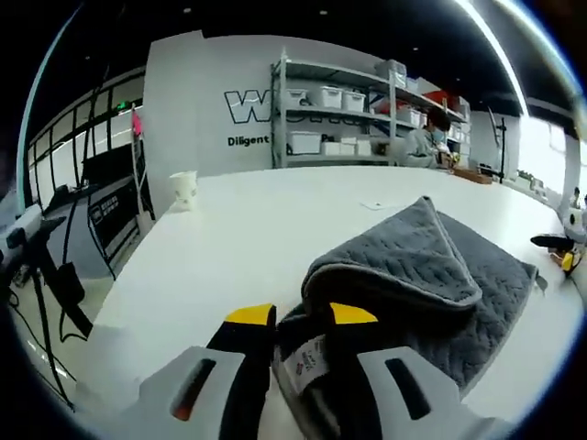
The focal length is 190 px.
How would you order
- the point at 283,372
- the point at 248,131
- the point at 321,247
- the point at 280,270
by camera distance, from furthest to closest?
the point at 248,131
the point at 321,247
the point at 280,270
the point at 283,372

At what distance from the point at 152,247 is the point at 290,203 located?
0.30 meters

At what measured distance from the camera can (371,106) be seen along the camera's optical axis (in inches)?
103.61

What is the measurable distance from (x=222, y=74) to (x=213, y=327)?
8.904 ft

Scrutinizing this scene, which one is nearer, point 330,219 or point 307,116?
point 330,219

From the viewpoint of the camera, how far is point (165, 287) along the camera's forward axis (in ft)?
0.57

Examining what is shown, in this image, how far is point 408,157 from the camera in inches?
54.47

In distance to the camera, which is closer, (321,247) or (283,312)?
(283,312)

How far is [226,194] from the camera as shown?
0.51 m

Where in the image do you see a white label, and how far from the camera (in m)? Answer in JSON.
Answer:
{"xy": [306, 359], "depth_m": 0.097}

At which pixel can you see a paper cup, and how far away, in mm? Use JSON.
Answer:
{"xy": [183, 190], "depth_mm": 372}

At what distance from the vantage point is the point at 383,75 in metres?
2.11

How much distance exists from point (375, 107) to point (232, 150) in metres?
2.38

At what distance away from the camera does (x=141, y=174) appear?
1715 mm

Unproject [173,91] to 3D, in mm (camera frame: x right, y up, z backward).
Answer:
(-1511, 1568, -1627)

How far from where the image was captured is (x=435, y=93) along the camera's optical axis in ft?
9.86

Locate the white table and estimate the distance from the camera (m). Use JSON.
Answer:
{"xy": [247, 238], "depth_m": 0.282}

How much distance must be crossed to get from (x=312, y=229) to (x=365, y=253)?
0.14 meters

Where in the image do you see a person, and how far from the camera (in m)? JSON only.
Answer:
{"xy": [427, 139], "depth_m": 1.296}

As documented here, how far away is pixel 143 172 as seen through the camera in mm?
1719

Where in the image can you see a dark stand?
[55, 275]

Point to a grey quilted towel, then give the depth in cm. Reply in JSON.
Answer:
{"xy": [441, 275], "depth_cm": 14.2}

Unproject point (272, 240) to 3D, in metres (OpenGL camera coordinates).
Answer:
(-0.035, -0.031, -0.277)
